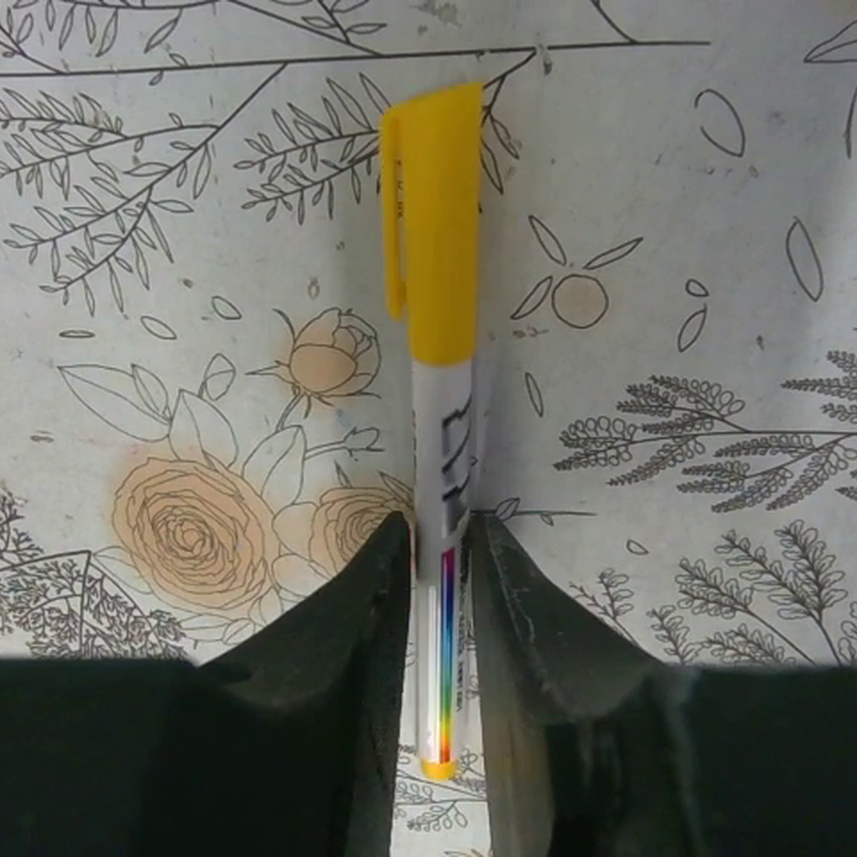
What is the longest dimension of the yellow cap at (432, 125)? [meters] 0.04
